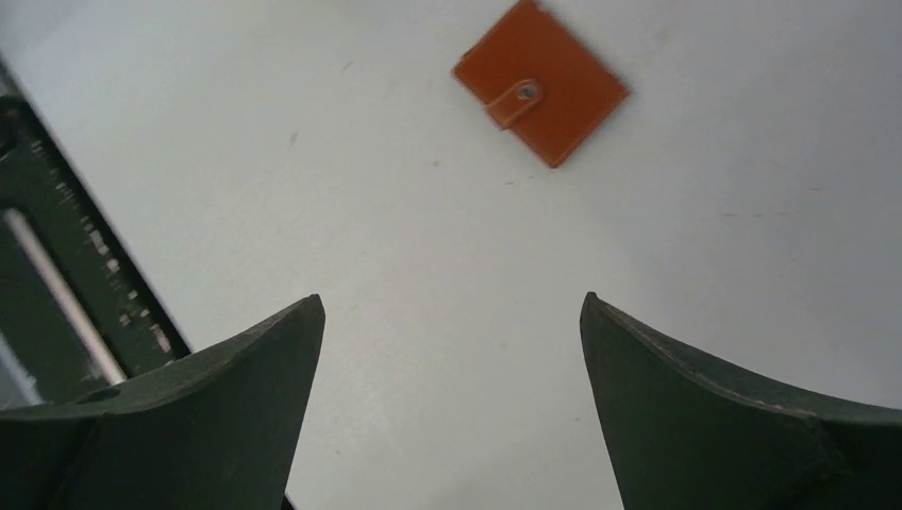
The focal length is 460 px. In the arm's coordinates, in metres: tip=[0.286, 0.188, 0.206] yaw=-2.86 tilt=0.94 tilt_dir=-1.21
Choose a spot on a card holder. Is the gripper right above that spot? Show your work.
Card holder: pixel (549, 90)
Going straight down, the gripper lands at: (479, 287)
Error right in the image ≈ 0.050 m
Error up in the image ≈ 0.140 m
Image right, in the arm's axes = (cos(yaw), sin(yaw)) = (cos(-2.86), sin(-2.86)) = (-0.961, -0.278)
Image up, in the arm's axes = (-sin(yaw), cos(yaw)) = (0.278, -0.961)
Move = error right × image right + error up × image up = 0.050 × (-0.961, -0.278) + 0.140 × (0.278, -0.961) = (-0.009, -0.148) m
Target = tip + move = (0.286, 0.188) + (-0.009, -0.148) = (0.277, 0.040) m
Distance to move = √((-0.009)² + (-0.148)²) = 0.148 m
Lined up (within 0.02 m)? 0.148 ≥ 0.02, so no
